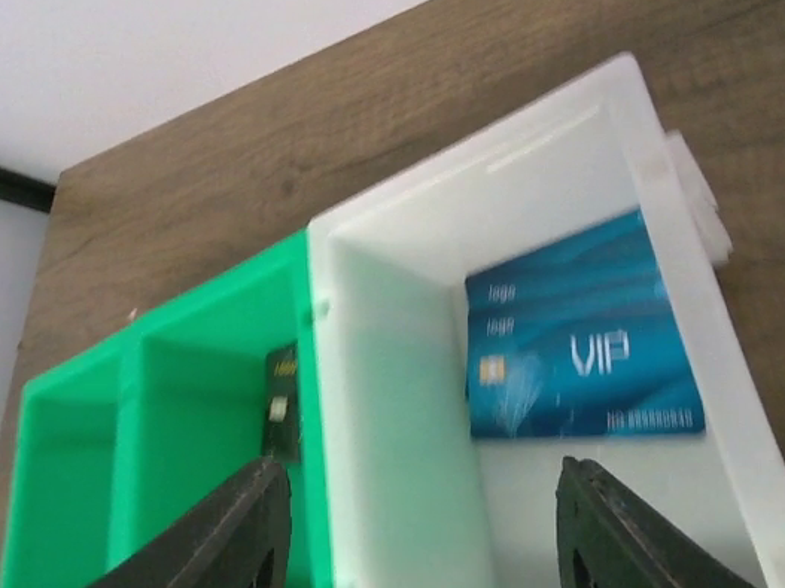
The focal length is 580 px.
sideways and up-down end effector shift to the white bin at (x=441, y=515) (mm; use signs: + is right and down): +7, +87
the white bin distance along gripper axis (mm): 77
